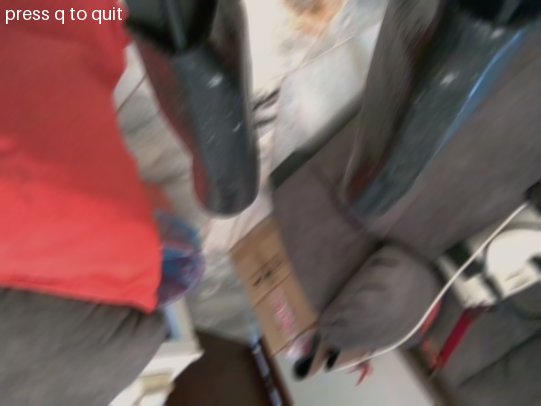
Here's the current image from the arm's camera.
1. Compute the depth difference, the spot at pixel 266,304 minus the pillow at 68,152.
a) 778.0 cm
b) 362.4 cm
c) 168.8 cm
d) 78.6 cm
d)
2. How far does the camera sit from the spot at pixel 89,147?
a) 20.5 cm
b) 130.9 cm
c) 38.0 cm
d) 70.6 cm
c)
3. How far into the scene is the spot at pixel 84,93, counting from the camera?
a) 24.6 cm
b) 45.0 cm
b)
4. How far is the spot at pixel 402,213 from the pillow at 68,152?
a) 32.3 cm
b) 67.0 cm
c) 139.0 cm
b)
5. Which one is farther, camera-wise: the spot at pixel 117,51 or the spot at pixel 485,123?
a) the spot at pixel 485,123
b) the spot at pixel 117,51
a)
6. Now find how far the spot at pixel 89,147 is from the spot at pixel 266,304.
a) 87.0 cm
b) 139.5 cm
a)
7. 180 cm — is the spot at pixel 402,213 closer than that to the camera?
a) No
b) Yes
b)
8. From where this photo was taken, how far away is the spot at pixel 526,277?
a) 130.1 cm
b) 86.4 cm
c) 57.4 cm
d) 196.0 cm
b)
